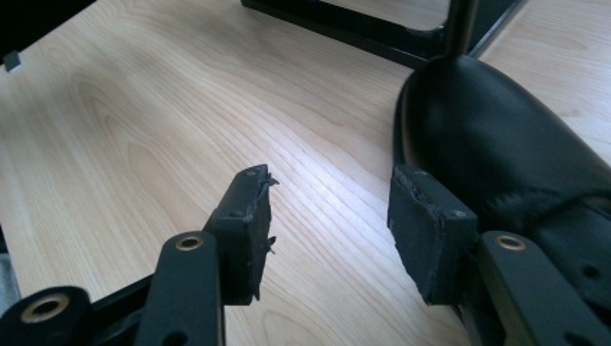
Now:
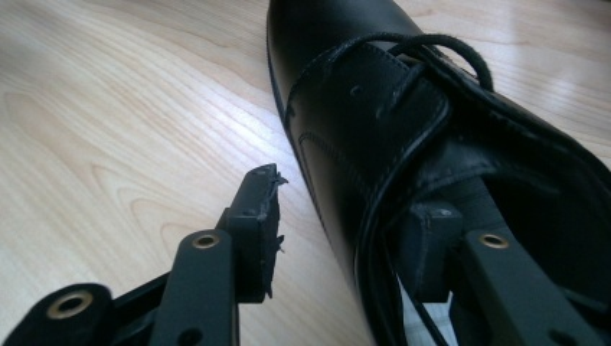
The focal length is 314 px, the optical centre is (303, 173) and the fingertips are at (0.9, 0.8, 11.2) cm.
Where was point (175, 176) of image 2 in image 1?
[281, 259]
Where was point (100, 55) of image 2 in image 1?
[215, 118]
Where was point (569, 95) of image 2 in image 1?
out of view
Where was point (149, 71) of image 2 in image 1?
[261, 140]
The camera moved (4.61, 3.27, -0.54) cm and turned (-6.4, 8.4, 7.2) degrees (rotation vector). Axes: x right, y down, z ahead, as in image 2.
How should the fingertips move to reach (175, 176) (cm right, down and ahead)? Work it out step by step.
Match in image 1: (281, 259)
Lens distortion: small
Corrected for the turn = (281, 259) rotated by (6.4, -8.4, -7.2) degrees = (244, 228)
Disparity in x = 244 − 175 = 69 px
Pixels from centre = 244 − 303 = -59 px
Depth = (focal length × move right − pixels from centre × move ahead) ÷ disparity = (314 × 4.61 − (-59) × (-0.54)) ÷ 69 = (1447.54 − 31.86) ÷ 69 = 1415.68 ÷ 69 = 20.5 cm
Right of the camera = (x − centre x) × depth ÷ focal length = (175 − 303) × 20.5 ÷ 314 = -8.4 cm
Down from the camera = (y − centre y) × depth ÷ focal length = (176 − 173) × 20.5 ÷ 314 = 0.2 cm
From the fingertips = (right, down, depth) − fingertips = (-8.4, 0.2, 20.5) − (0.9, 0.8, 11.2) = (-9.3, -0.6, 9.3) cm
Between the fingers? no
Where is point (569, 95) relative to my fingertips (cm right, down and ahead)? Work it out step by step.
Match in image 1: out of view, so can't triangulate
Depth ≈ 18.0 cm
Right of the camera ≈ 15.4 cm
Down from the camera ≈ -4.5 cm
From the fingertips = (right, down, depth) − fingertips = (15.4, -4.5, 18.0) − (0.9, 0.8, 11.2) = (14.5, -5.3, 6.8) cm
Between the fingers? no
